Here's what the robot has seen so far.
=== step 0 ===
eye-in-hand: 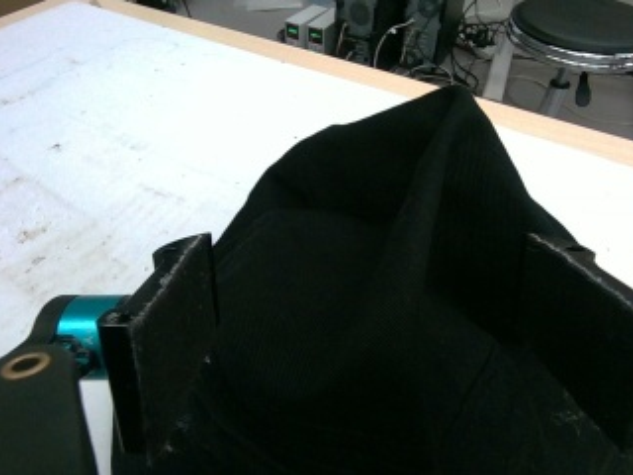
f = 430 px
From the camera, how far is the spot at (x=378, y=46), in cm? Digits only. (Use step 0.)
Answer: 159.1
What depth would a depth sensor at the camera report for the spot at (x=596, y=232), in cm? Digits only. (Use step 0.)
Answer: 32.9
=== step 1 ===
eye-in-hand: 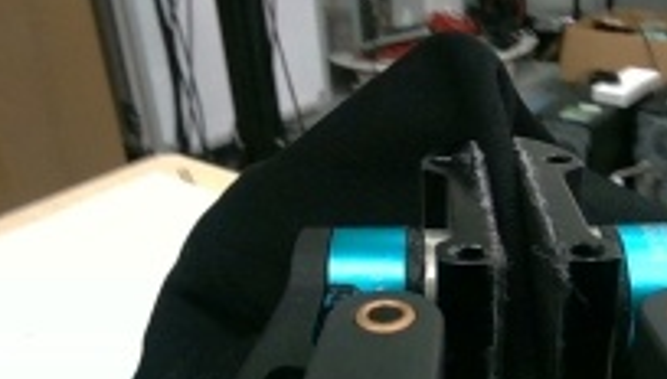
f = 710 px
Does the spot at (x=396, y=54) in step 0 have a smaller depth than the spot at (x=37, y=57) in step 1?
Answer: Yes
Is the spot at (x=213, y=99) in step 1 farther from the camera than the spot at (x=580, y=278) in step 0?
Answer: Yes
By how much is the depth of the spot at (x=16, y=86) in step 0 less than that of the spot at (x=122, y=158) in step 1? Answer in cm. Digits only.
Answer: 173.7
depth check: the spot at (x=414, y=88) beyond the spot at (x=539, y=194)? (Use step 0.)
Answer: Yes
